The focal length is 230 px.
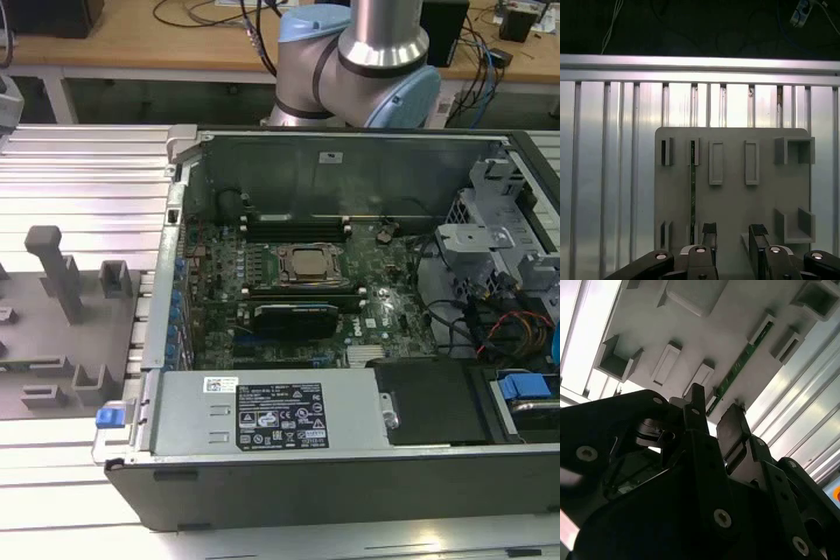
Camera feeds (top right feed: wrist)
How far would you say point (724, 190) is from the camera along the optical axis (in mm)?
305

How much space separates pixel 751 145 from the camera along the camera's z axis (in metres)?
0.298

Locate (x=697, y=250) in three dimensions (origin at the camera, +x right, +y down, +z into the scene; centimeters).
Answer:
(-0.1, 5.5, 11.4)

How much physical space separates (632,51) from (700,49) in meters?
0.340

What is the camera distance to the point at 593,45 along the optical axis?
1195mm

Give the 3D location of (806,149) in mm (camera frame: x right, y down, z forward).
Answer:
(133, 12, 277)

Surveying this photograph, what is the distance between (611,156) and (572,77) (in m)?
0.122

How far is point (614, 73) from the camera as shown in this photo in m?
0.327

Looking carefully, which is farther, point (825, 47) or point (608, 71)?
point (825, 47)

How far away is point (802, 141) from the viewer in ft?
0.911

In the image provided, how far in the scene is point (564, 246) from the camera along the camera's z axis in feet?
1.043

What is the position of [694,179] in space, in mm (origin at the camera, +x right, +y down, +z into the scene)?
(-7, 50, 296)

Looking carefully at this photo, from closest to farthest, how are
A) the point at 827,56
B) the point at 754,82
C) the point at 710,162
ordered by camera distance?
the point at 710,162 → the point at 754,82 → the point at 827,56

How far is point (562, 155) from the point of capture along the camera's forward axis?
12.79 inches

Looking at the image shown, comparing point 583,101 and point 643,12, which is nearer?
point 583,101

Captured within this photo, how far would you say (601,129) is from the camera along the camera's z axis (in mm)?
324

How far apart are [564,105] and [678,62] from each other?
0.545 ft

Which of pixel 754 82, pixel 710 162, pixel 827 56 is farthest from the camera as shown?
pixel 827 56

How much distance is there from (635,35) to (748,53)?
57.4 centimetres

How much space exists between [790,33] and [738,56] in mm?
292

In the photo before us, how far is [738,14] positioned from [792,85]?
3.314 feet

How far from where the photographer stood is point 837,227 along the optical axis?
11.93 inches

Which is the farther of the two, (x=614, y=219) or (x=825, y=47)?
(x=825, y=47)
